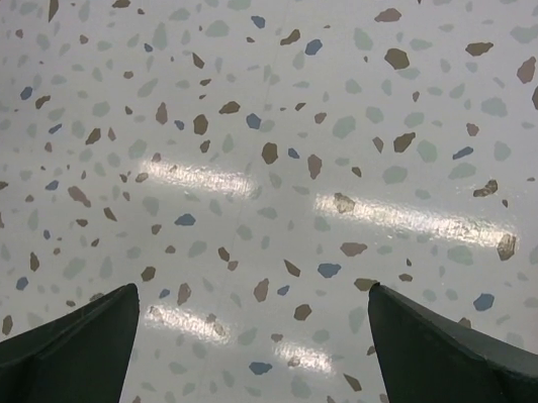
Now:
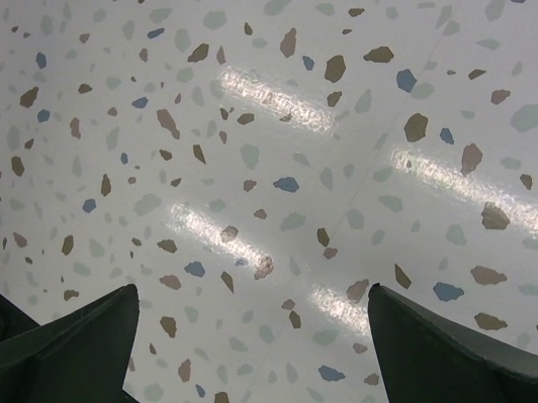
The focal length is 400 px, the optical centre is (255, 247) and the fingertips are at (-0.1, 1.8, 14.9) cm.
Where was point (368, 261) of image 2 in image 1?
[263, 263]
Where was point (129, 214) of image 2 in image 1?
[60, 281]
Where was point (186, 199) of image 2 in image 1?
[106, 254]
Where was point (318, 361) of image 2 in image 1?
[247, 359]
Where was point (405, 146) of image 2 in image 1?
[266, 168]
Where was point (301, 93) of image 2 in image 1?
[180, 148]
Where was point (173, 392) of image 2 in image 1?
out of view
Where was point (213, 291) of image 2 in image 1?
[147, 326]
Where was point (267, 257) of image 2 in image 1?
[184, 283]
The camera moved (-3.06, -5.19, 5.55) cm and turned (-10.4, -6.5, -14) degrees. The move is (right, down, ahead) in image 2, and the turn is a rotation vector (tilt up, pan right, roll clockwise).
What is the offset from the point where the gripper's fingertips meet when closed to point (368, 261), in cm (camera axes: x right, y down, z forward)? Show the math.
Same point in image 1: (263, 263)
Lens distortion: small
With the camera's turn undone = (263, 263) rotated by (10.4, 6.5, 14) degrees = (313, 198)
Disparity in y = 198 − 261 = -63 px
Pixels from centre = 198 − 247 = -49 px
Depth = (focal length × move down − pixels from centre × move ahead) / disparity = (400 × (-5.19) − (-49) × 5.55) / (-63) = (-2076 − (-271.95)) / (-63) = -1804.05 / (-63) = 28.6 cm
Right of the camera = (x − centre x) × depth / focal length = (368 − 255) × 28.6 / 400 = 8.1 cm
Down from the camera = (y − centre y) × depth / focal length = (261 − 247) × 28.6 / 400 = 1.0 cm
From the fingertips = (right, down, depth) − fingertips = (8.1, 1.0, 28.6) − (-0.1, 1.8, 14.9) = (8.2, -0.8, 13.7) cm
Between the fingers? no
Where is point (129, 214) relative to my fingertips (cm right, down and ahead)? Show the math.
Same point in image 1: (60, 281)
Lens distortion: small
With the camera's turn undone = (60, 281) rotated by (10.4, 6.5, 14) degrees = (118, 168)
Disparity in y = 168 − 214 = -46 px
Pixels from centre = 168 − 247 = -79 px
Depth = (focal length × move down − pixels from centre × move ahead) / disparity = (400 × (-5.19) − (-79) × 5.55) / (-46) = (-2076 − (-438.45)) / (-46) = -1637.55 / (-46) = 35.6 cm
Right of the camera = (x − centre x) × depth / focal length = (129 − 255) × 35.6 / 400 = -11.2 cm
Down from the camera = (y − centre y) × depth / focal length = (214 − 247) × 35.6 / 400 = -2.9 cm
From the fingertips = (right, down, depth) − fingertips = (-11.2, -2.9, 35.6) − (-0.1, 1.8, 14.9) = (-11.1, -4.7, 20.7) cm
Between the fingers? no
